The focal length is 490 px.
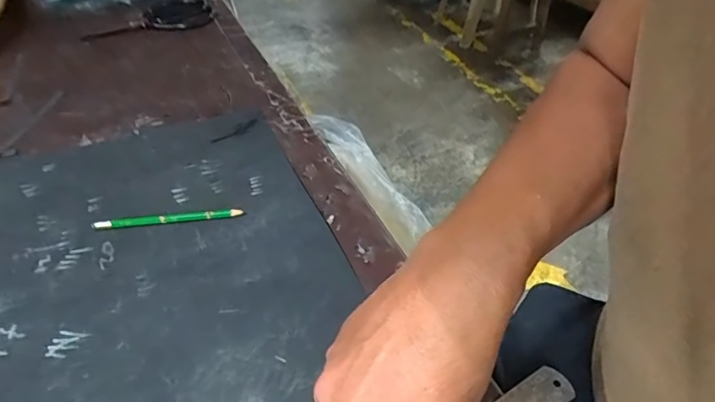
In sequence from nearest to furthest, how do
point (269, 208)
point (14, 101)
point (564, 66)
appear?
1. point (564, 66)
2. point (269, 208)
3. point (14, 101)

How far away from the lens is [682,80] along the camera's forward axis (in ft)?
0.738

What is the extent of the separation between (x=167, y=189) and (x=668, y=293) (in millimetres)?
444

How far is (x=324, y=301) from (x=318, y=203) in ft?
0.408

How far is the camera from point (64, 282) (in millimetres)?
423

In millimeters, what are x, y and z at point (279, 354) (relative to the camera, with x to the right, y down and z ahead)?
(-59, 116, 371)

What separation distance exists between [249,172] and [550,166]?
0.330m

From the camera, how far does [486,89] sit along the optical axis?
2241 millimetres

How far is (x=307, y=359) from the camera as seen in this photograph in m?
0.369

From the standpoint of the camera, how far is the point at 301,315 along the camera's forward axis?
15.59 inches

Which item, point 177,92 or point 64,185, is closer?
point 64,185

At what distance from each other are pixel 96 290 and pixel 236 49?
1.548 ft

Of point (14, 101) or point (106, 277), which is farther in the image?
point (14, 101)

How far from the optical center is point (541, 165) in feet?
0.955

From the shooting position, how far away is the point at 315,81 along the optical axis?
2.281 m

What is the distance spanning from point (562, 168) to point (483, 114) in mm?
1884

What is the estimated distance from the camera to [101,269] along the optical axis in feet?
1.408

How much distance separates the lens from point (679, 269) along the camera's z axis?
23.6 cm

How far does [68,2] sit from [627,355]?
1.031m

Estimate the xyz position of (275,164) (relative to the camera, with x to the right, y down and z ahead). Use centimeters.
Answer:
(-9.1, -4.0, 53.9)

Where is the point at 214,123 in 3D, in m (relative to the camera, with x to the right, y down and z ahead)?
(-0.174, -0.094, 0.595)

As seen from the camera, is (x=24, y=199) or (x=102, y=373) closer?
(x=102, y=373)

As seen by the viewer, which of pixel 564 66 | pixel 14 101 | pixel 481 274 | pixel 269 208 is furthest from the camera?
pixel 14 101
